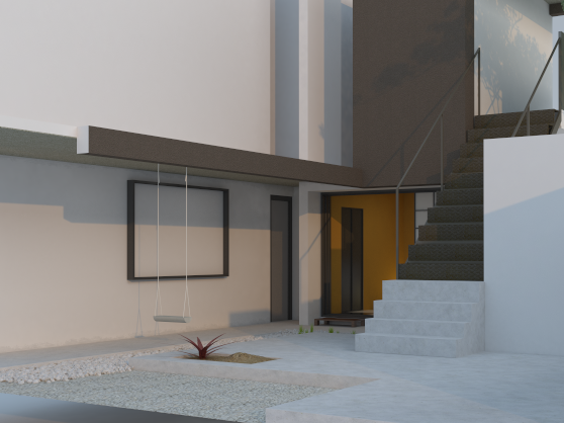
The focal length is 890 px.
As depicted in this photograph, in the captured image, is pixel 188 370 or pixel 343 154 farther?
pixel 343 154

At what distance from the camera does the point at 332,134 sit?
14230 mm

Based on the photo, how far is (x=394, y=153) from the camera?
12.4 m

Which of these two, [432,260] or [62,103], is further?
[62,103]

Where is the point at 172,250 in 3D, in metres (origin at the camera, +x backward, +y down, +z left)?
(-12.30, 0.53, 1.49)

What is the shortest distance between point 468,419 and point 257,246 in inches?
339

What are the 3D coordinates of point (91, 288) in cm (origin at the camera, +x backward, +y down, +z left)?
(-1112, 95, 233)

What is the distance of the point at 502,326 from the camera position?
30.1ft

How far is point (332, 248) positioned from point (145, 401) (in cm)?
745

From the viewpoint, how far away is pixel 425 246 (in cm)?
1021

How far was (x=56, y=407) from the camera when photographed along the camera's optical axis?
10526 millimetres

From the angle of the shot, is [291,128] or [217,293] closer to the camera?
[217,293]

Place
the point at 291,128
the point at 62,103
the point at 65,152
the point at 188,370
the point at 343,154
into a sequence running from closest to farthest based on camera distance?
the point at 188,370, the point at 65,152, the point at 62,103, the point at 291,128, the point at 343,154

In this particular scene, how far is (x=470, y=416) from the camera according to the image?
5.56 m

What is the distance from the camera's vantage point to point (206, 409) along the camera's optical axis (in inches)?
259

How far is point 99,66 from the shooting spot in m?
11.4

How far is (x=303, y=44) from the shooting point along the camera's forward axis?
13.8 meters

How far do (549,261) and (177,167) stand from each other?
4.90m

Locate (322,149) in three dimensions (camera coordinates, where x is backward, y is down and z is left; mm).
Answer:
(-13999, -971, -645)

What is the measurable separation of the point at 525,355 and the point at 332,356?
6.40 ft

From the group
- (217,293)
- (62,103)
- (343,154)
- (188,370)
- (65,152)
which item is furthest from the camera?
(343,154)

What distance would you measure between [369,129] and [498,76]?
2.07m

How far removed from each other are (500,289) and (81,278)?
5049 millimetres
